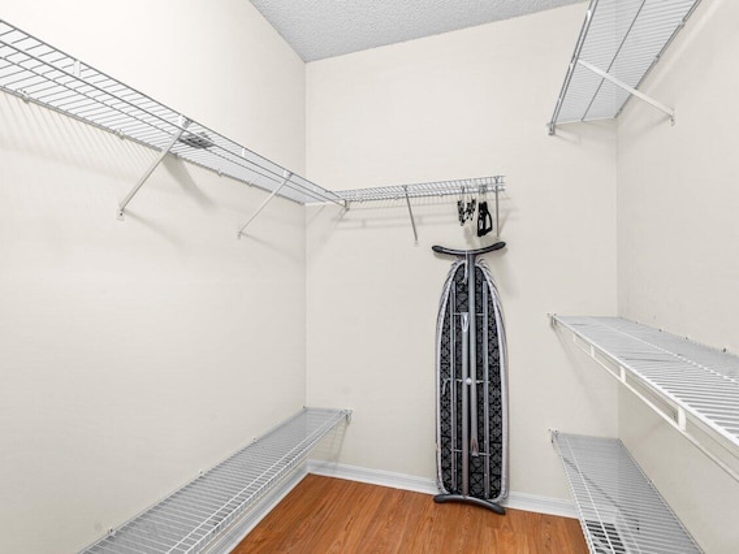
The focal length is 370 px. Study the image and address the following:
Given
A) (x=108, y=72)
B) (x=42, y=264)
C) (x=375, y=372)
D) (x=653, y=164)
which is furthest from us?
(x=375, y=372)

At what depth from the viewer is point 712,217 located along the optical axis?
1092mm

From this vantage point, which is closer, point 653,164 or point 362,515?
point 653,164

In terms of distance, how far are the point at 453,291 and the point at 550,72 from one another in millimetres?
1318

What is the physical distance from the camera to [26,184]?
1.00m

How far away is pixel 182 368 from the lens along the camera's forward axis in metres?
1.51

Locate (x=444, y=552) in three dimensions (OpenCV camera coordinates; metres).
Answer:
(0.34, 1.25, 1.71)

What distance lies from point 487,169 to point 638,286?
976mm

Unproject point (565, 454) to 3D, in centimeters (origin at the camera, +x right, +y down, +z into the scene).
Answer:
(95, 86, 183)

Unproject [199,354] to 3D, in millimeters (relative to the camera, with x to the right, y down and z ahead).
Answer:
(-725, 330, 1587)

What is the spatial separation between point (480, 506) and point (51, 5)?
106 inches

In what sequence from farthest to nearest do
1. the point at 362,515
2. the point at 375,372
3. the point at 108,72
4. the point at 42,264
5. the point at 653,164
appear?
1. the point at 375,372
2. the point at 362,515
3. the point at 653,164
4. the point at 108,72
5. the point at 42,264

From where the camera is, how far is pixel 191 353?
60.9 inches

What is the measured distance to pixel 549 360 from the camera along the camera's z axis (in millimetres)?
2054

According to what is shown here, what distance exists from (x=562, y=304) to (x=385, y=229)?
109 cm

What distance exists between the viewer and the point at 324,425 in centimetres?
214

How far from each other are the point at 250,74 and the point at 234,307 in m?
1.22

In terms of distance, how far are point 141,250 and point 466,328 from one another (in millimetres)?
1632

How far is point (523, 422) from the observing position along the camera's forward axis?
6.84 feet

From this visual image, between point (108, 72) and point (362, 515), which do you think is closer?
point (108, 72)

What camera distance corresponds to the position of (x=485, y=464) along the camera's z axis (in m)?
2.06

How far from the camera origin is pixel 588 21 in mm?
1186

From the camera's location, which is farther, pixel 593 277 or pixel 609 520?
pixel 593 277
